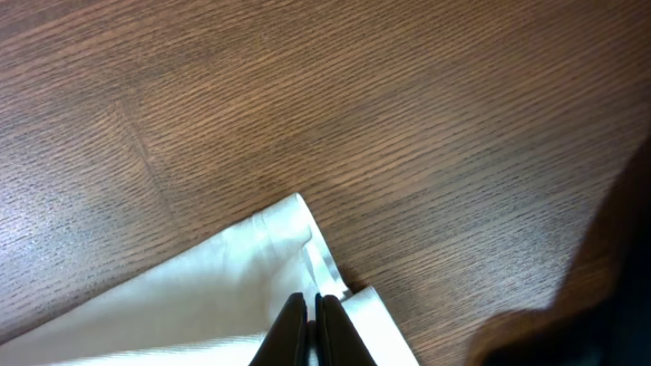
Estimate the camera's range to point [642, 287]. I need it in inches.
7.7 inches
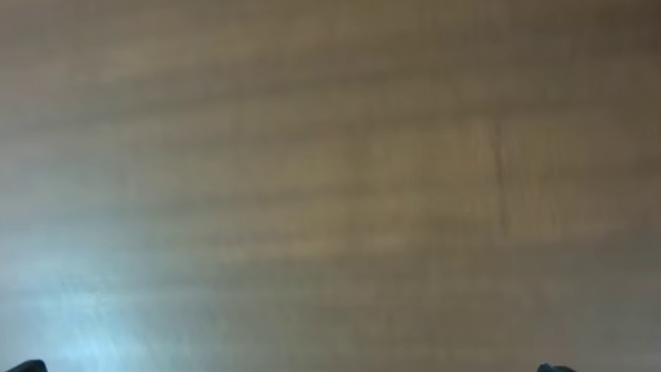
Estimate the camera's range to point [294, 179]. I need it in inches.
15.7 inches
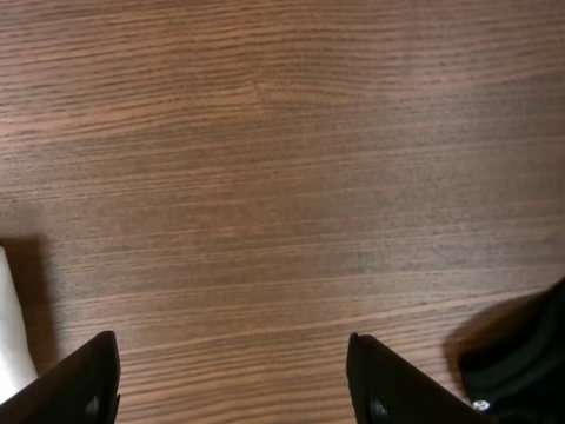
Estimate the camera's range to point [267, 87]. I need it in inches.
7.1 inches
